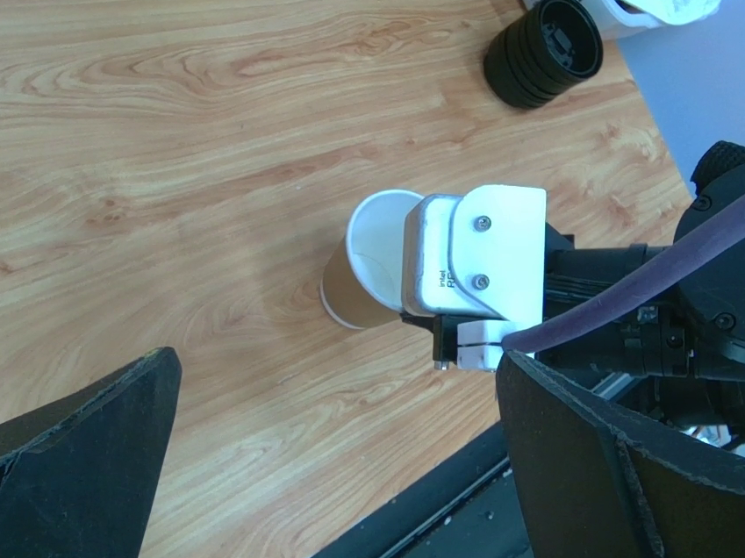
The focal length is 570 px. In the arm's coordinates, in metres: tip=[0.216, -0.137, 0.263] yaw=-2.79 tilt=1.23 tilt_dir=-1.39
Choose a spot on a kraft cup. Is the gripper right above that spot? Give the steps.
Kraft cup: pixel (361, 283)
Going straight down, the gripper lands at: (160, 428)
Offset right in the picture: about 0.100 m
Offset up in the picture: about 0.089 m
Picture right, in the arm's axes = (cos(yaw), sin(yaw)) = (cos(-2.79), sin(-2.79)) = (-0.939, -0.344)
Picture up, in the arm's axes = (-sin(yaw), cos(yaw)) = (0.344, -0.939)
Move = offset right * picture right + offset up * picture up = 0.100 * (-0.939, -0.344) + 0.089 * (0.344, -0.939) = (-0.063, -0.118) m
New position = tip + move = (0.216, -0.137) + (-0.063, -0.118) = (0.153, -0.255) m
Distance to move = sqrt((-0.063)^2 + (-0.118)^2) = 0.134 m
Lined up (within 0.02 m)? 0.134 >= 0.02, so no
